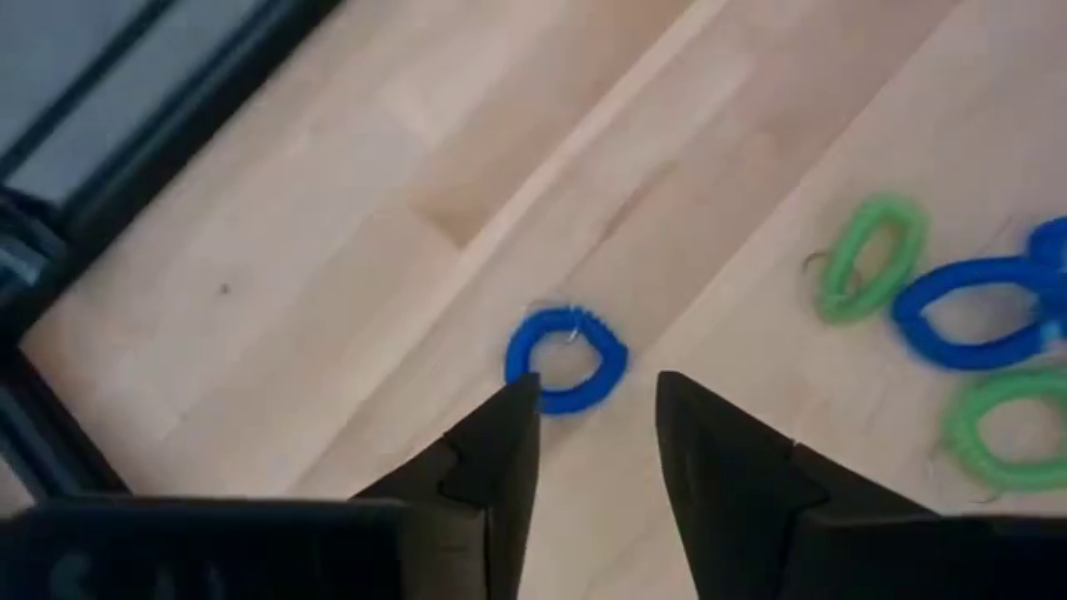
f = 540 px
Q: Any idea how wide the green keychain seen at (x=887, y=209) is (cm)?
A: roughly 3.1 cm
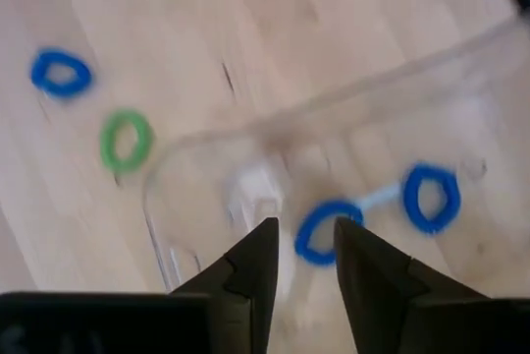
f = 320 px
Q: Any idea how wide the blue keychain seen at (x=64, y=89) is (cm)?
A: roughly 4.0 cm
